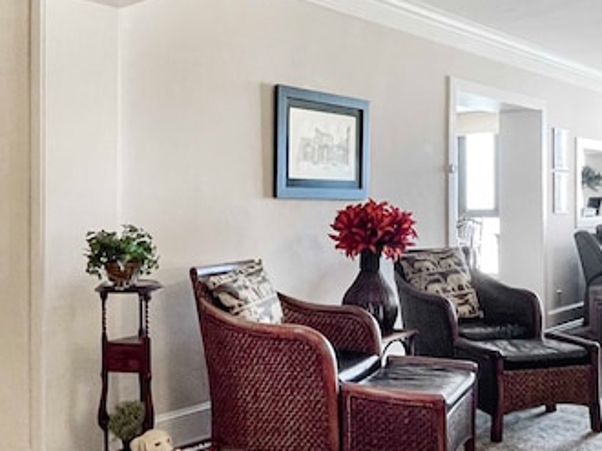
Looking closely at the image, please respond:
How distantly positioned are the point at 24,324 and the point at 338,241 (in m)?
1.63

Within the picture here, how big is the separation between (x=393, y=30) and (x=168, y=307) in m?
2.43

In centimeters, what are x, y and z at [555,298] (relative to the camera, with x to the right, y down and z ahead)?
(240, 69, 668)

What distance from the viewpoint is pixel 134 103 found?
329 centimetres

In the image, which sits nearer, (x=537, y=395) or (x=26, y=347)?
(x=26, y=347)

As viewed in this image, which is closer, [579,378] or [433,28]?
[579,378]

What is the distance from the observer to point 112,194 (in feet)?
10.4

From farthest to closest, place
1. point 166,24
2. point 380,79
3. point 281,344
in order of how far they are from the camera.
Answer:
point 380,79
point 166,24
point 281,344

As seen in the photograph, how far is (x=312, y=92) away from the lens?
4.11 metres

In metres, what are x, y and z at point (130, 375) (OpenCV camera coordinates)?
(-0.78, 0.69, 3.23)

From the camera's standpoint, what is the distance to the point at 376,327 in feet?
11.1

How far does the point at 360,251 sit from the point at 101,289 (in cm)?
145

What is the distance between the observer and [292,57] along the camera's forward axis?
13.3ft

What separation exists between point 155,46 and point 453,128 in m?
2.51

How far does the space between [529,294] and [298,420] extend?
176cm

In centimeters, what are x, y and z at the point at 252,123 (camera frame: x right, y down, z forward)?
(-26, -54, 383)

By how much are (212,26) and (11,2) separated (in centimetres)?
101

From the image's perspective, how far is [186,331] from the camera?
354 cm

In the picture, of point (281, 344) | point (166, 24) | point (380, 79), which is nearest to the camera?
point (281, 344)

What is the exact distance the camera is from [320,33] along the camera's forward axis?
4.22 m

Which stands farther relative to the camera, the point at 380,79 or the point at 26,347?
the point at 380,79

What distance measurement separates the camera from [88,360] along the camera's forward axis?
307cm

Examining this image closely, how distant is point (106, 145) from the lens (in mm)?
3143
